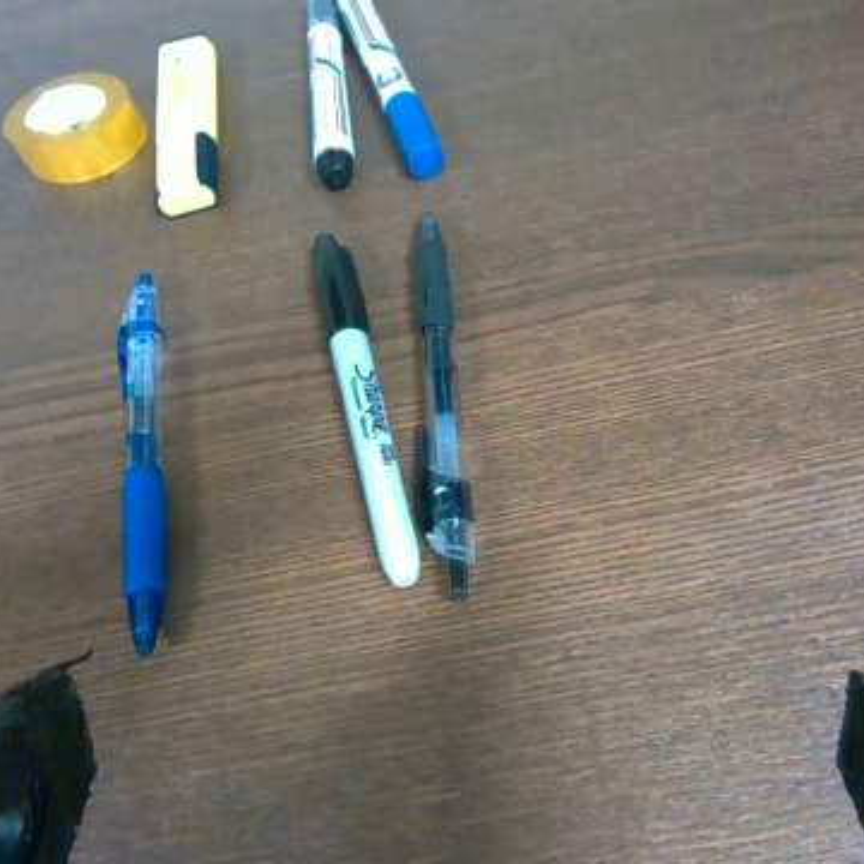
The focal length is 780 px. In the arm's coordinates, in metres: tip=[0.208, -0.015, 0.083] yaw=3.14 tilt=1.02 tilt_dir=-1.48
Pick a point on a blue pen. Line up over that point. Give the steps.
Blue pen: at (140, 469)
Spot straight below the gripper: (534, 819)
Error right in the picture ≈ -0.112 m
Error up in the picture ≈ 0.093 m
Picture right, in the arm's axes = (cos(yaw), sin(yaw)) = (cos(3.14), sin(3.14)) = (-1.000, 0.002)
Picture up, in the arm's axes = (-sin(yaw), cos(yaw)) = (-0.002, -1.000)
Move = error right × picture right + error up × picture up = -0.112 × (-1.000, 0.002) + 0.093 × (-0.002, -1.000) = (0.112, -0.093) m
Target = tip + move = (0.208, -0.015) + (0.112, -0.093) = (0.320, -0.108) m
Length of the move = √(0.112² + (-0.093)²) = 0.146 m
Lined up before the move (within 0.02 m)? 0.146 ≥ 0.02, so no
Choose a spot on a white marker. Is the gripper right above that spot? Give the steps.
White marker: at (363, 433)
Spot straight below the gripper: (534, 819)
Error right in the picture ≈ -0.045 m
Error up in the picture ≈ 0.100 m
Picture right, in the arm's axes = (cos(yaw), sin(yaw)) = (cos(3.14), sin(3.14)) = (-1.000, 0.002)
Picture up, in the arm's axes = (-sin(yaw), cos(yaw)) = (-0.002, -1.000)
Move = error right × picture right + error up × picture up = -0.045 × (-1.000, 0.002) + 0.100 × (-0.002, -1.000) = (0.045, -0.100) m
Target = tip + move = (0.208, -0.015) + (0.045, -0.100) = (0.253, -0.115) m
Length of the move = √(0.045² + (-0.100)²) = 0.110 m
Lined up (within 0.02 m)? 0.110 ≥ 0.02, so no
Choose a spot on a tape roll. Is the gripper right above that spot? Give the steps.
Tape roll: at (75, 126)
Spot straight below the gripper: (534, 819)
Error right in the picture ≈ -0.180 m
Error up in the picture ≈ 0.259 m
Picture right, in the arm's axes = (cos(yaw), sin(yaw)) = (cos(3.14), sin(3.14)) = (-1.000, 0.002)
Picture up, in the arm's axes = (-sin(yaw), cos(yaw)) = (-0.002, -1.000)
Move = error right × picture right + error up × picture up = -0.180 × (-1.000, 0.002) + 0.259 × (-0.002, -1.000) = (0.179, -0.259) m
Target = tip + move = (0.208, -0.015) + (0.179, -0.259) = (0.387, -0.274) m
Length of the move = √(0.179² + (-0.259)²) = 0.315 m
Lined up (within 0.02 m)? 0.315 ≥ 0.02, so no
